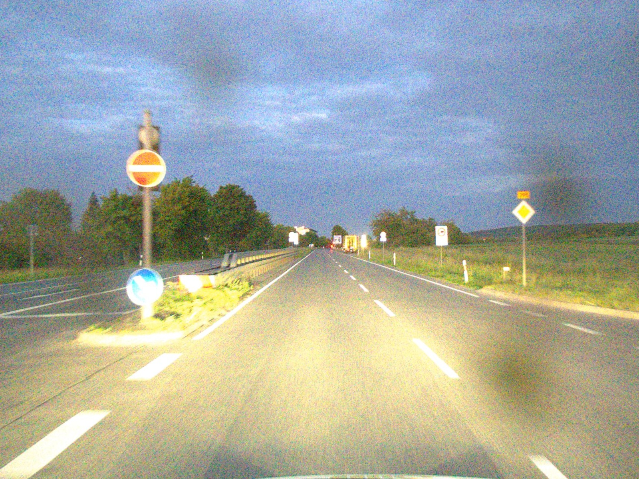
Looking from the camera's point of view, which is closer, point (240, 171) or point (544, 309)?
point (240, 171)

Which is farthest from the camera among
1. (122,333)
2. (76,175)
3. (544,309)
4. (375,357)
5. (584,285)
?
(584,285)

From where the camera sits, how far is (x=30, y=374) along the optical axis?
7.43 metres

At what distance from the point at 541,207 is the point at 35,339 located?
55.2ft

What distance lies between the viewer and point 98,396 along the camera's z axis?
6369 millimetres

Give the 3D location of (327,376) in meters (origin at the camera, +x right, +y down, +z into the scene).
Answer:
(0.09, 1.50, 7.42)

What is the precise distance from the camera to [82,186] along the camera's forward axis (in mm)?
10837

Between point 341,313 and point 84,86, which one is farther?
point 341,313

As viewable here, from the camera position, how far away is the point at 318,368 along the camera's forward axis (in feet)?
26.0

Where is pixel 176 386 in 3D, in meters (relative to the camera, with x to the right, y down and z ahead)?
(-1.48, 1.46, 6.78)

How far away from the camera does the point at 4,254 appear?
7123 cm

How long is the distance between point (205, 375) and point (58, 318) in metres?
7.29

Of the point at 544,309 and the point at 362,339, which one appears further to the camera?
the point at 544,309

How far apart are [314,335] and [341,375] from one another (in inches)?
126

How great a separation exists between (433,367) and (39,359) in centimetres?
503

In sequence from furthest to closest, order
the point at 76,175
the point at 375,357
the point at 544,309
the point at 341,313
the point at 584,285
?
1. the point at 584,285
2. the point at 544,309
3. the point at 341,313
4. the point at 76,175
5. the point at 375,357

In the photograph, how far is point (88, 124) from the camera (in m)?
11.0

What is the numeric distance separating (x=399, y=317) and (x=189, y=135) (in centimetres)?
564

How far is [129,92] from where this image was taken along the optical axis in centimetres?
1117

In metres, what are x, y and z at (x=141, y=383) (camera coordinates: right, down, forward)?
(-1.88, 1.45, 6.94)

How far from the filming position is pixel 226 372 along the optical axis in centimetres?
760

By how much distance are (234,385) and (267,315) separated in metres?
6.63

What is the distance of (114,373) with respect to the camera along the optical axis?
731 centimetres
